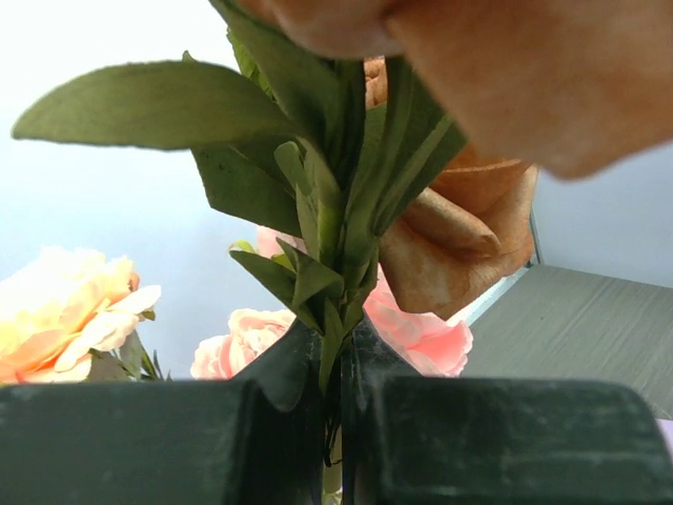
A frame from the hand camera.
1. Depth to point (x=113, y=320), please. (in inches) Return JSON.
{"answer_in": 6.8}
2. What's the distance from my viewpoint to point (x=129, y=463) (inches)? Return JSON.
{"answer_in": 1.2}
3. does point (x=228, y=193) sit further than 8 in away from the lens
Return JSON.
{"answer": false}
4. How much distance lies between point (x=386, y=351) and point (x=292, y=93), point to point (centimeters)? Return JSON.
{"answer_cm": 5.6}
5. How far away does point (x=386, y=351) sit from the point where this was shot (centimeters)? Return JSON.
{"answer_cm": 9.8}
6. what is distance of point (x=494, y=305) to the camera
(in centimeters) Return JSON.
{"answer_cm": 82.9}
